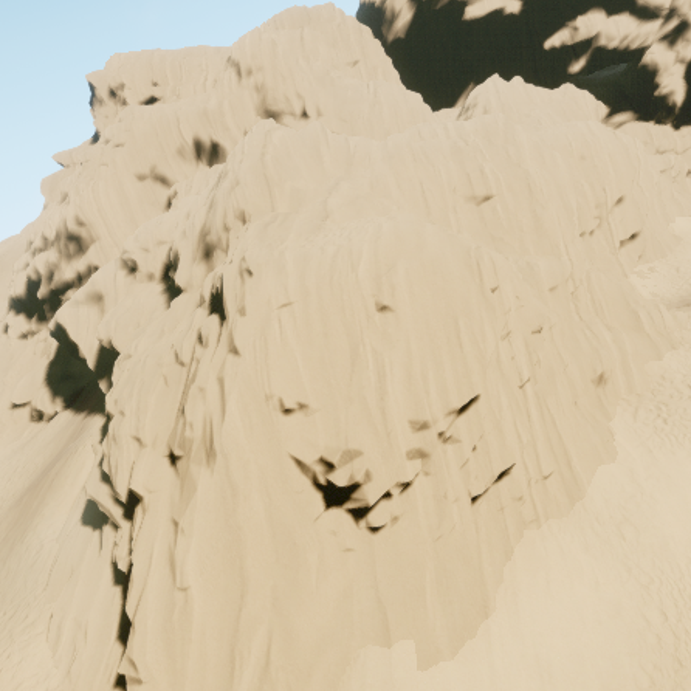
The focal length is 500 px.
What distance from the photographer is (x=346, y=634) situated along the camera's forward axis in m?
12.4

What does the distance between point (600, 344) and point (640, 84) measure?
114 feet

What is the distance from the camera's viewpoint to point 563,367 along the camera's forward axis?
67.6 ft

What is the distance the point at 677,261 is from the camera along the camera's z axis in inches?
1348

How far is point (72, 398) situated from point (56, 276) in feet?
32.2

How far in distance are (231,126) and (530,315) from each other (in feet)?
102

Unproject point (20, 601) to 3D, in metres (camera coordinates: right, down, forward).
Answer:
(-11.67, 9.23, 17.36)

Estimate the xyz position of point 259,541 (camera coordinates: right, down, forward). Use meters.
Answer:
(-2.31, 5.28, 13.13)

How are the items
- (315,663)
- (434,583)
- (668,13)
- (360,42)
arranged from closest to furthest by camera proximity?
(315,663) < (434,583) < (668,13) < (360,42)

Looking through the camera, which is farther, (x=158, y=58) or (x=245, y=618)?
(x=158, y=58)

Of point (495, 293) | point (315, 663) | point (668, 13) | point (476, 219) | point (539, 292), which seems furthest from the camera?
point (668, 13)

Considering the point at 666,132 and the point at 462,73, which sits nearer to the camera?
the point at 666,132

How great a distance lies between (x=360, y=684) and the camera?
1159 centimetres

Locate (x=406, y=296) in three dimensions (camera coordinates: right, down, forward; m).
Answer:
(1.80, -1.42, 14.70)

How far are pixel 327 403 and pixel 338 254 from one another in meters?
4.88

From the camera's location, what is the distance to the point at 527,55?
50.1 m

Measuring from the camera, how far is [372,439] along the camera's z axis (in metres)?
13.2

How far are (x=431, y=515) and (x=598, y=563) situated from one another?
570 cm

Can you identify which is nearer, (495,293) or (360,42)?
(495,293)

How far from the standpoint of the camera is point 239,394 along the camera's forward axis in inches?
543

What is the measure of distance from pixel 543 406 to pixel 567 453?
1.84 m

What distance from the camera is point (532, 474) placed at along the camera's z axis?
15592 mm

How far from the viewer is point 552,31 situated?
158ft
